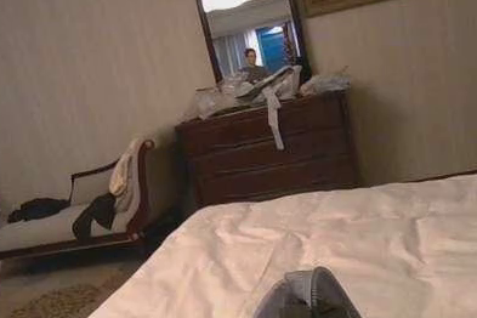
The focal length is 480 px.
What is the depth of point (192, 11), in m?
3.514
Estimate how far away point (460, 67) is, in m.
3.341
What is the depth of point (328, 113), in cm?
306.9
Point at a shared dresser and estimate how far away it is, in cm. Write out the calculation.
Pixel: (237, 164)
Opposite edges: (187, 163), (351, 137)
Apparent size = sqrt((351 - 187)^2 + (163 - 137)^2) = 166 px
Actual size ≈ 115.0 cm
Depth = focal length * actual size / apparent size = 480 * 115.0 / 166 = 332.5 cm
